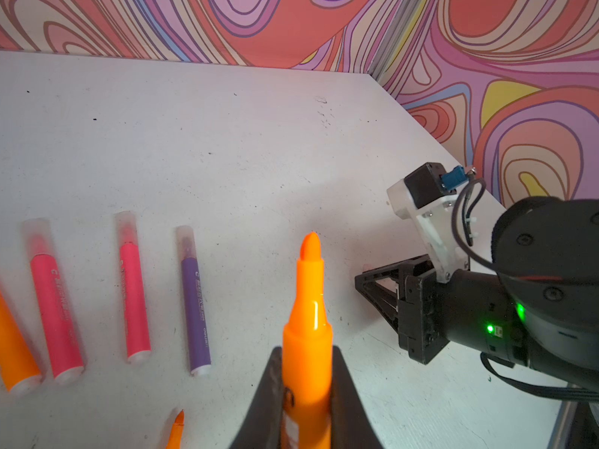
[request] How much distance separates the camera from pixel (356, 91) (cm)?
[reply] About 63.9 cm
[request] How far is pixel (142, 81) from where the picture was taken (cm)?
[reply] About 39.0 cm
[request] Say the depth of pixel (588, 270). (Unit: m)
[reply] About 0.106 m
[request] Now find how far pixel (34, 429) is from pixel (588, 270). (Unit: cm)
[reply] About 31.6 cm
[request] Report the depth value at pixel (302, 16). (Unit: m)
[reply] About 0.548 m
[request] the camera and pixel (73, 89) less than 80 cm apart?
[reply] Yep
